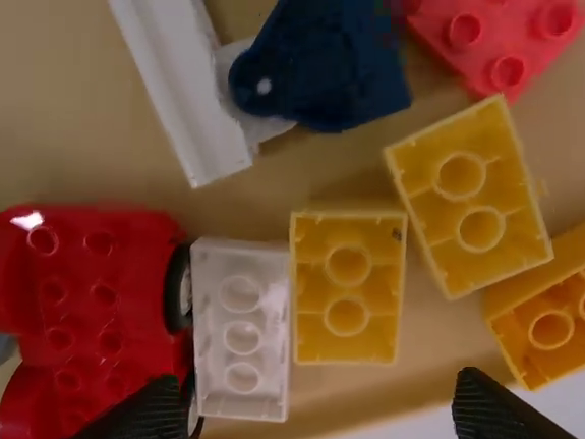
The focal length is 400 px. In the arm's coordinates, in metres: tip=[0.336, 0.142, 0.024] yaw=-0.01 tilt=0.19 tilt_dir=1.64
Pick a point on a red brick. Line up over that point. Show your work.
Red brick: pixel (492, 42)
Where the gripper would land: (321, 337)
Gap right in the picture ≈ 0.046 m
Gap up in the picture ≈ 0.082 m
Picture right, in the arm's axes = (cos(yaw), sin(yaw)) = (cos(-0.01), sin(-0.01)) = (1.000, -0.010)
Picture up, in the arm's axes = (-sin(yaw), cos(yaw)) = (0.010, 1.000)
Move = gap right × picture right + gap up × picture up = 0.046 × (1.000, -0.010) + 0.082 × (0.010, 1.000) = (0.047, 0.082) m
New position = tip + move = (0.336, 0.142) + (0.047, 0.082) = (0.383, 0.224) m
Length of the move = √(0.047² + 0.082²) = 0.095 m
Lined up before the move (within 0.02 m)? 0.095 ≥ 0.02, so no
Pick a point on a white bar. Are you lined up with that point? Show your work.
White bar: pixel (182, 86)
Where the gripper would land: (321, 337)
Gap right in the picture ≈ -0.029 m
Gap up in the picture ≈ 0.070 m
Picture right, in the arm's axes = (cos(yaw), sin(yaw)) = (cos(-0.01), sin(-0.01)) = (1.000, -0.010)
Picture up, in the arm's axes = (-sin(yaw), cos(yaw)) = (0.010, 1.000)
Move = gap right × picture right + gap up × picture up = -0.029 × (1.000, -0.010) + 0.070 × (0.010, 1.000) = (-0.028, 0.070) m
New position = tip + move = (0.336, 0.142) + (-0.028, 0.070) = (0.308, 0.212) m
Length of the move = √((-0.028)² + 0.070²) = 0.075 m
Lined up (within 0.02 m)? 0.075 ≥ 0.02, so no
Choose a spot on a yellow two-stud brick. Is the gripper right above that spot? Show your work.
Yellow two-stud brick: pixel (347, 288)
Where the gripper would land: (321, 337)
Gap right in the picture ≈ 0.008 m
Gap up in the picture ≈ 0.015 m
Picture right, in the arm's axes = (cos(yaw), sin(yaw)) = (cos(-0.01), sin(-0.01)) = (1.000, -0.010)
Picture up, in the arm's axes = (-sin(yaw), cos(yaw)) = (0.010, 1.000)
Move = gap right × picture right + gap up × picture up = 0.008 × (1.000, -0.010) + 0.015 × (0.010, 1.000) = (0.008, 0.015) m
New position = tip + move = (0.336, 0.142) + (0.008, 0.015) = (0.344, 0.157) m
Length of the move = √(0.008² + 0.015²) = 0.017 m
Lined up (within 0.02 m)? 0.017 < 0.02, so yes
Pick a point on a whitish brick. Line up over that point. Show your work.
Whitish brick: pixel (240, 332)
Where the gripper would land: (321, 337)
Gap right in the picture ≈ -0.027 m
Gap up in the picture ≈ -0.003 m
Picture right, in the arm's axes = (cos(yaw), sin(yaw)) = (cos(-0.01), sin(-0.01)) = (1.000, -0.010)
Picture up, in the arm's axes = (-sin(yaw), cos(yaw)) = (0.010, 1.000)
Move = gap right × picture right + gap up × picture up = -0.027 × (1.000, -0.010) + (-0.003) × (0.010, 1.000) = (-0.027, -0.003) m
New position = tip + move = (0.336, 0.142) + (-0.027, -0.003) = (0.309, 0.139) m
Length of the move = √((-0.027)² + (-0.003)²) = 0.027 m
Lined up before the move (within 0.02 m)? 0.027 ≥ 0.02, so no
